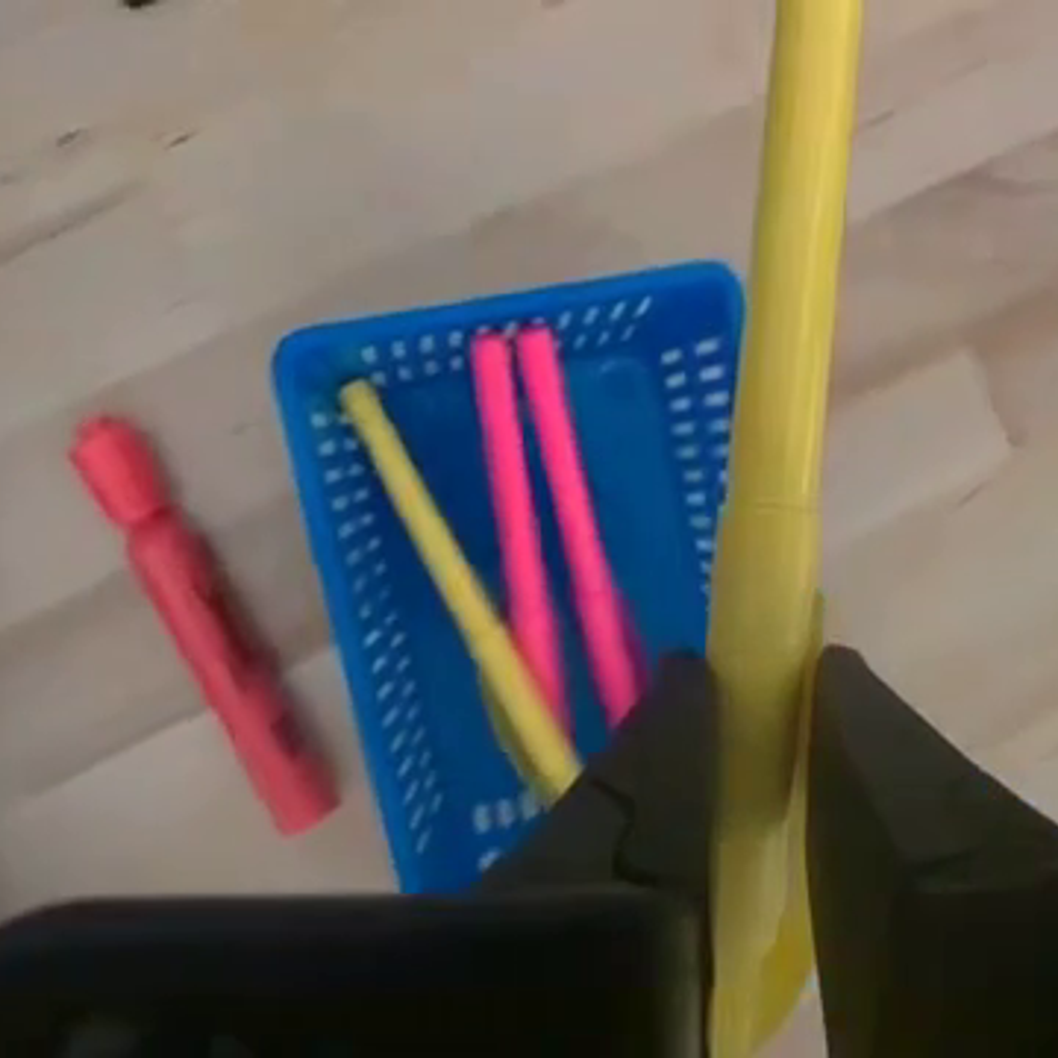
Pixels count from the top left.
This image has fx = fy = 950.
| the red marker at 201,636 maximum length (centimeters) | 12.4 |
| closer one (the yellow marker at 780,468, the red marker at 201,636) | yellow marker |
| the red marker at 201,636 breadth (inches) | 0.7 |
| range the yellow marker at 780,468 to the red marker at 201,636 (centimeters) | 20.7 |
